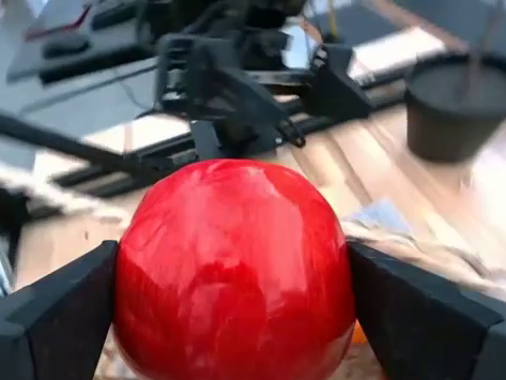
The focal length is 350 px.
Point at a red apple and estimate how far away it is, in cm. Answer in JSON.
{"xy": [234, 312], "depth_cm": 8.1}
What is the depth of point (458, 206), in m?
0.396
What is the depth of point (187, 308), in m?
0.082
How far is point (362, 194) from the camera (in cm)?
43.6
